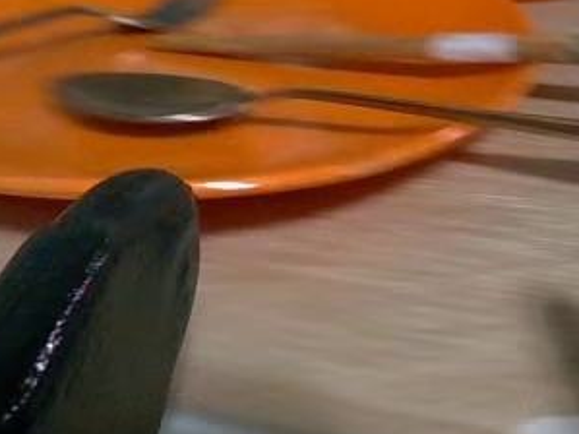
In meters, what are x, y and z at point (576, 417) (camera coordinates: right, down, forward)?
(0.044, 0.031, 0.118)

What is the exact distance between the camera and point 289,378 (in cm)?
13.0

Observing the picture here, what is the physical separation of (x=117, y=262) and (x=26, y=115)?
0.170 m

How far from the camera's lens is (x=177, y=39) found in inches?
11.64

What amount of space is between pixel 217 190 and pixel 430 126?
6.0 centimetres

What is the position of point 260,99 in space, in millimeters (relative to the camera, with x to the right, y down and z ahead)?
(-8, -33, 221)

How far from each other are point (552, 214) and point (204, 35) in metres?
0.169

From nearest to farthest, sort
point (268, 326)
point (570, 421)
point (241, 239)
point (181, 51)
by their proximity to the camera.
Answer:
point (570, 421) < point (268, 326) < point (241, 239) < point (181, 51)

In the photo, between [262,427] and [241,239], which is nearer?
[262,427]

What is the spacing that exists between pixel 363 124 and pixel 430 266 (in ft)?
0.216

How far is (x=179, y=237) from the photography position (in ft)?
0.308

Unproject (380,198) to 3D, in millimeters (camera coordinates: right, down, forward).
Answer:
(22, -4, 181)

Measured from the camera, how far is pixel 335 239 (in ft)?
0.546

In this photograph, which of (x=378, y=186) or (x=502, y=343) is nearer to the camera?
(x=502, y=343)

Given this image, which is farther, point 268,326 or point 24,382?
point 268,326

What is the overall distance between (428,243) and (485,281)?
0.68 inches

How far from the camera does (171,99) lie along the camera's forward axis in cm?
21.8

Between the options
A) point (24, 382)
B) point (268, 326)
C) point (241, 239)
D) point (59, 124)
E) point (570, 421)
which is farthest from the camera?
point (59, 124)

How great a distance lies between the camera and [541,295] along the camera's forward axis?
144 millimetres

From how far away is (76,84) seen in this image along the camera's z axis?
23.5 centimetres

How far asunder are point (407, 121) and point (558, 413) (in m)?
0.106

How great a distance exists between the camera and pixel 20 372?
0.065 meters

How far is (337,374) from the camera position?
0.130 metres
